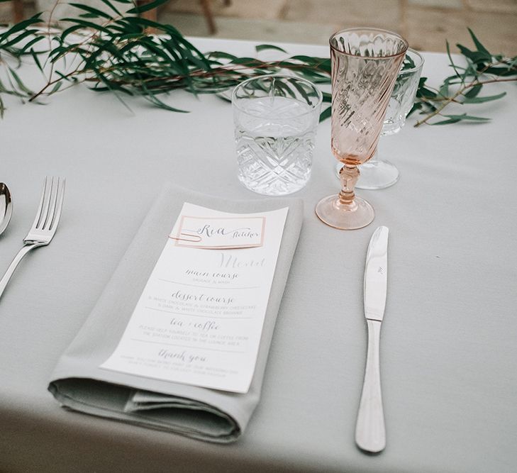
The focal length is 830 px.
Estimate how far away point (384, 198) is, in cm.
82.1
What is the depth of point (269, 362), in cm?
63.9
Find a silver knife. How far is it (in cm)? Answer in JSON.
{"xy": [372, 369], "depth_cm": 62.5}
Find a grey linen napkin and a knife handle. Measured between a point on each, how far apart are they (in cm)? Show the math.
Grey linen napkin: at (116, 314), depth ~ 65.8 cm
Knife handle: at (371, 398), depth ~ 60.6 cm
Offset across the image ~ 20.3 cm
Depth offset = 65.8 - 60.6 = 5.2 cm
Distance = sqrt(offset across the image**2 + depth offset**2) = sqrt(20.3**2 + 5.2**2) = 21.0 cm
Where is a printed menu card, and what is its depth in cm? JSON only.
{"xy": [205, 301], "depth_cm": 67.4}
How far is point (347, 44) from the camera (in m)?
0.790
